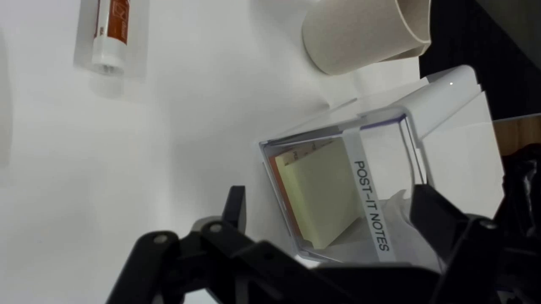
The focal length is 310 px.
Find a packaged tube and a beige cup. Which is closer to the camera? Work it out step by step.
Packaged tube: pixel (110, 47), depth ≈ 18.3 cm
Beige cup: pixel (361, 33), depth ≈ 27.1 cm
Comparison: 18.3 < 27.1
Closer: packaged tube
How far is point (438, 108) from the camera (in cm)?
18.1
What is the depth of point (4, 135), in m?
0.162
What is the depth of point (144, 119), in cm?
20.9
